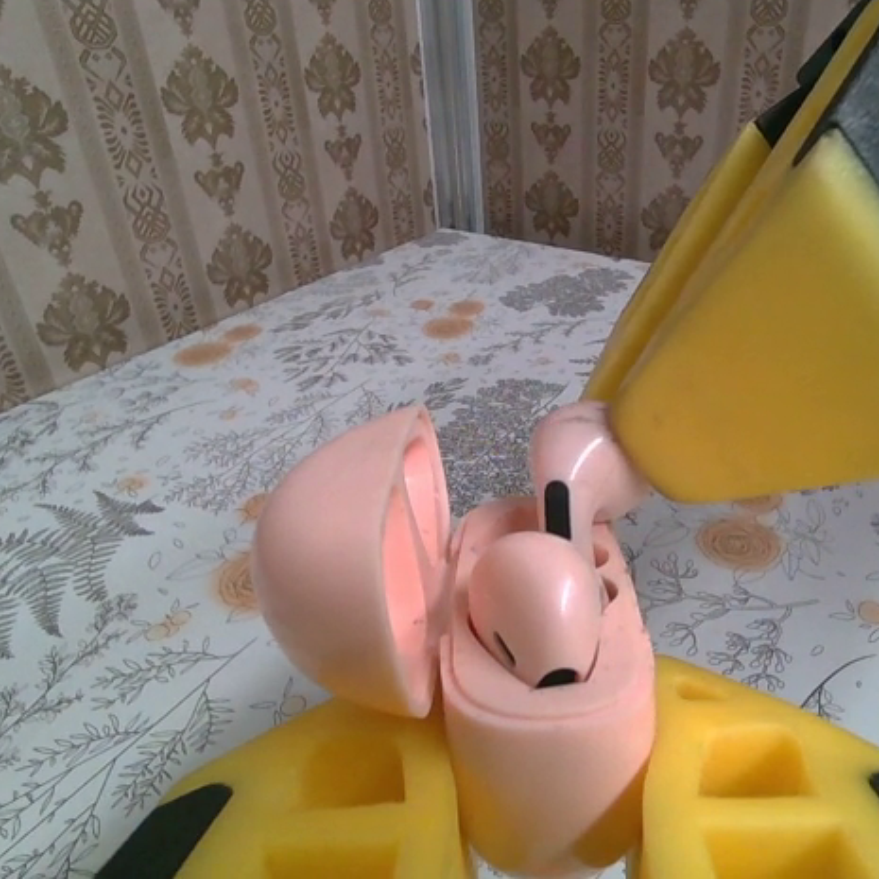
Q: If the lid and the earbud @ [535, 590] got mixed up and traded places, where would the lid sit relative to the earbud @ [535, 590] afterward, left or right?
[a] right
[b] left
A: [a] right
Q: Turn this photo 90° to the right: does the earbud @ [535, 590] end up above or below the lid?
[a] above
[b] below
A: [b] below
